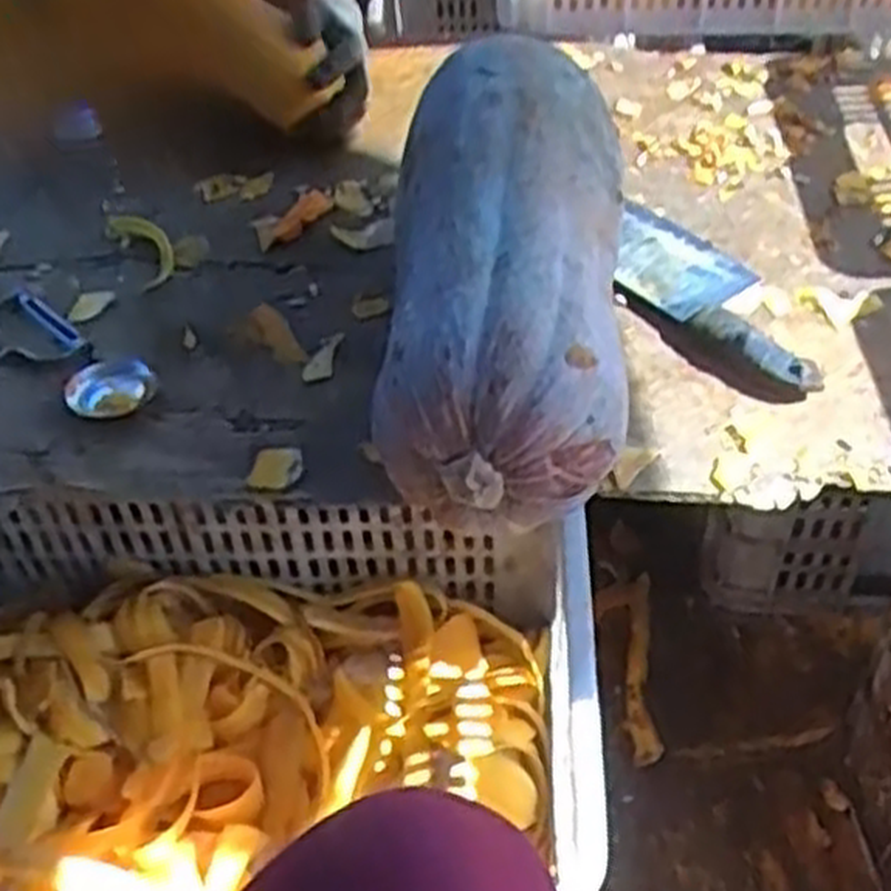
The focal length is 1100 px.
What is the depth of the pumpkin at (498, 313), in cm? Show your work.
Endpoints: (494, 33), (491, 533)
Physical span ~ 32.8 cm
Apparent span = sqrt((494 - 491)**2 + (533 - 33)**2) = 500 px
Distance = focal length * physical span / apparent span = 1100 * 32.8 / 500 = 72.2 cm
